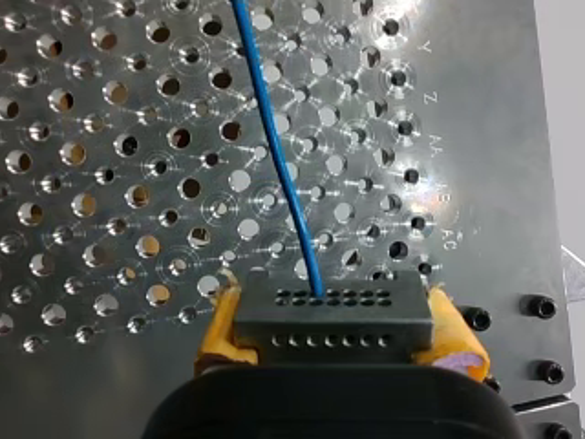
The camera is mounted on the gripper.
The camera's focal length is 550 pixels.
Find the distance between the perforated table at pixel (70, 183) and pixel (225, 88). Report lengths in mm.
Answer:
70
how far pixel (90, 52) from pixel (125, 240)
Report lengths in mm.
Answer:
72
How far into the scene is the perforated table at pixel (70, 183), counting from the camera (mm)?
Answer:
218
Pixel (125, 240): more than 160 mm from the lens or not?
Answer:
yes
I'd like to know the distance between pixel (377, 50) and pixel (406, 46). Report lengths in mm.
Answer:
12
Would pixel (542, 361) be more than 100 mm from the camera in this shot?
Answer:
yes
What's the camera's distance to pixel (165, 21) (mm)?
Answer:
215
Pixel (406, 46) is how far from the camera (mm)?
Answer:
223
